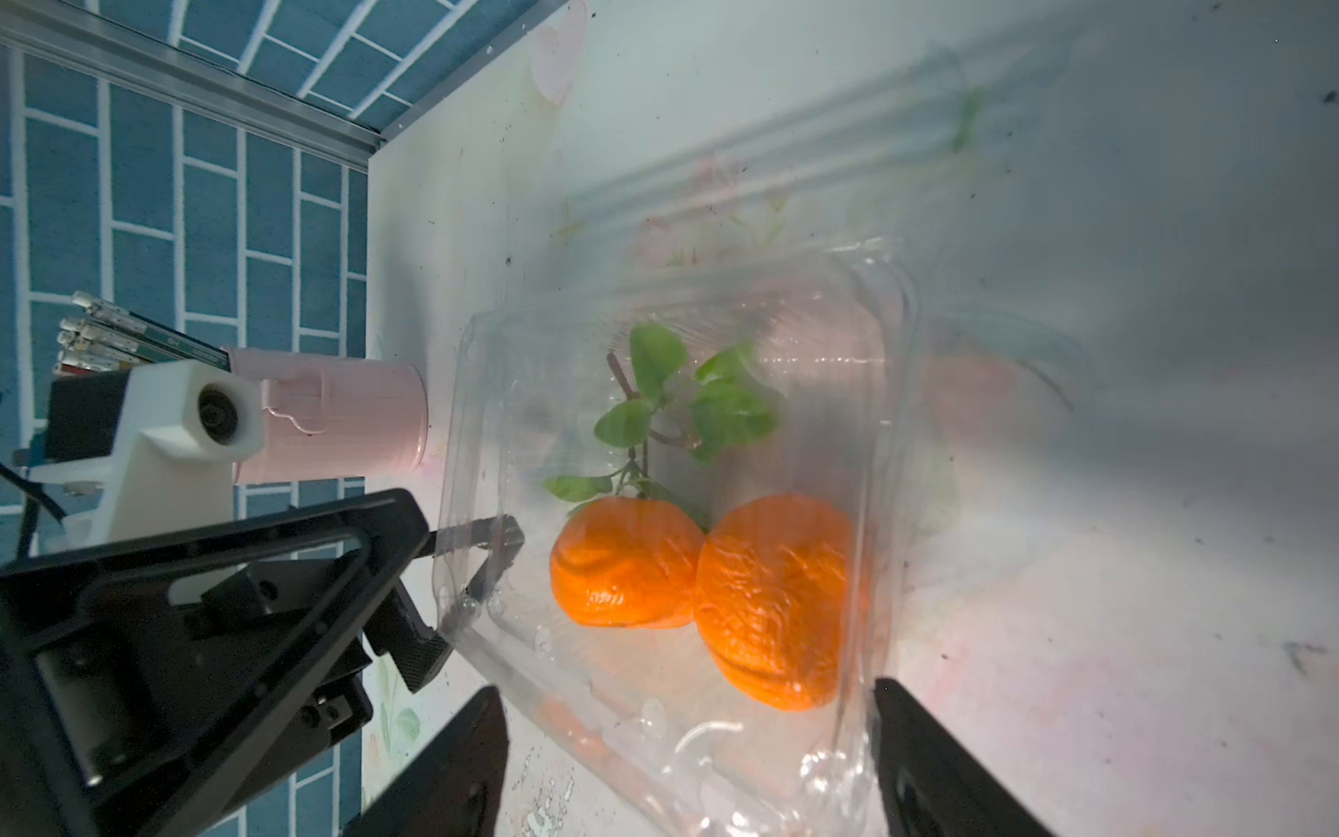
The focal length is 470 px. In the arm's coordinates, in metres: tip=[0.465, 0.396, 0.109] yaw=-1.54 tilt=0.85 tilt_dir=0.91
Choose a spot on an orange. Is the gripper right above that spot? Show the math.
Orange: at (778, 547)
Where the gripper would land: (790, 633)
Gap right in the picture ≈ -0.008 m
Gap up in the picture ≈ 0.020 m
Picture right, in the arm's axes = (cos(yaw), sin(yaw)) = (cos(-1.54), sin(-1.54)) = (0.031, -1.000)
Picture up, in the arm's axes = (-sin(yaw), cos(yaw)) = (1.000, 0.031)
Move = gap right * picture right + gap up * picture up = -0.008 * (0.031, -1.000) + 0.020 * (1.000, 0.031) = (0.020, 0.009) m
New position = tip + move = (0.465, 0.396) + (0.020, 0.009) = (0.485, 0.405) m
Length of the move = sqrt(0.020^2 + 0.009^2) = 0.022 m
Lined up (within 0.02 m)? 0.022 >= 0.02, so no
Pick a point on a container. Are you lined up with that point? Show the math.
Container: at (346, 408)
Where the gripper would land: (790, 633)
Gap right in the picture ≈ -0.345 m
Gap up in the picture ≈ 0.074 m
Picture right, in the arm's axes = (cos(yaw), sin(yaw)) = (cos(-1.54), sin(-1.54)) = (0.031, -1.000)
Picture up, in the arm's axes = (-sin(yaw), cos(yaw)) = (1.000, 0.031)
Move = gap right * picture right + gap up * picture up = -0.345 * (0.031, -1.000) + 0.074 * (1.000, 0.031) = (0.063, 0.347) m
New position = tip + move = (0.465, 0.396) + (0.063, 0.347) = (0.528, 0.743) m
Length of the move = sqrt(0.063^2 + 0.347^2) = 0.353 m
Lined up (within 0.02 m)? 0.353 >= 0.02, so no
